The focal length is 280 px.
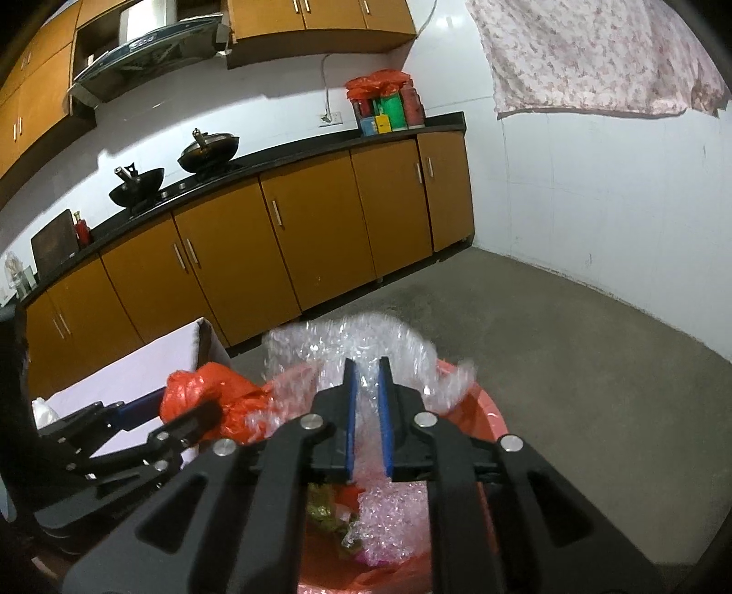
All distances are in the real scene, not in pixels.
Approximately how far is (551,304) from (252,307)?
1332mm

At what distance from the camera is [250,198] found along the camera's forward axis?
1.012 metres

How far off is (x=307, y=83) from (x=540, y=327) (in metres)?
1.857

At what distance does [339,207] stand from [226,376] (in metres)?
1.146

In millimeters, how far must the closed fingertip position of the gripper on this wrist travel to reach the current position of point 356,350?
13

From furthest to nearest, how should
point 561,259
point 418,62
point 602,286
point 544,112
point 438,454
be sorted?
point 418,62, point 561,259, point 602,286, point 544,112, point 438,454

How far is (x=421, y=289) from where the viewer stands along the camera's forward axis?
1.409m

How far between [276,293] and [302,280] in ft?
0.429

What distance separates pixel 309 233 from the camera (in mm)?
1189

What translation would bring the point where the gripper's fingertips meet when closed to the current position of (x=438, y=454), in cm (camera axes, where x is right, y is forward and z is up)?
(1.8, -6.5, -0.5)

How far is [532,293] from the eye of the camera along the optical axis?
1.157m

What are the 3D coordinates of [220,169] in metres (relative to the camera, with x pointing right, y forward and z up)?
(-0.691, 1.115, 0.623)

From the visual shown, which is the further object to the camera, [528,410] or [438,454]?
[528,410]

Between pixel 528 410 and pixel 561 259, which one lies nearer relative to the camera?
pixel 528 410

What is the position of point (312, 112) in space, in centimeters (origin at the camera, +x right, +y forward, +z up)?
(-32.4, 145.9, 116.9)

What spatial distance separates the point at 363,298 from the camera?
143.9 centimetres

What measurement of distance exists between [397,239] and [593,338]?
104.0cm

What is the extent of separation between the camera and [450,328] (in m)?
1.097

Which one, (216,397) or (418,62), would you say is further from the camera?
(418,62)

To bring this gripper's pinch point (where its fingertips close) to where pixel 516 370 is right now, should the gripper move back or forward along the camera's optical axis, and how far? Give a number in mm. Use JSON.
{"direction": "forward", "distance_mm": 689}

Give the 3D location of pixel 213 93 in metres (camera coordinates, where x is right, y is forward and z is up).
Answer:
(-0.881, 1.129, 1.197)

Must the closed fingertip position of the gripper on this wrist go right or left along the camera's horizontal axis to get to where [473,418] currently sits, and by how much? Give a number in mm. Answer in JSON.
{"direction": "right", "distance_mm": 104}

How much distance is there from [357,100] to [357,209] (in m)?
0.859

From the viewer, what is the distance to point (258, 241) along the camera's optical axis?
109.1 centimetres

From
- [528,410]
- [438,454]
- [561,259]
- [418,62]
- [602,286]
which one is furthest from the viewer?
[418,62]

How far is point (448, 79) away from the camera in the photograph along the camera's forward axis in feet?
4.024

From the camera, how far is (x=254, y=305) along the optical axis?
1.181 metres
